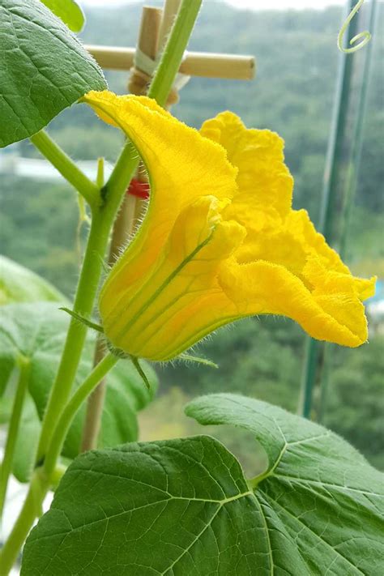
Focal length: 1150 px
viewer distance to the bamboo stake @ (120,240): 21.6 inches.
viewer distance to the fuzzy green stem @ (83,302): 19.6 inches.
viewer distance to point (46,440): 20.5 inches.
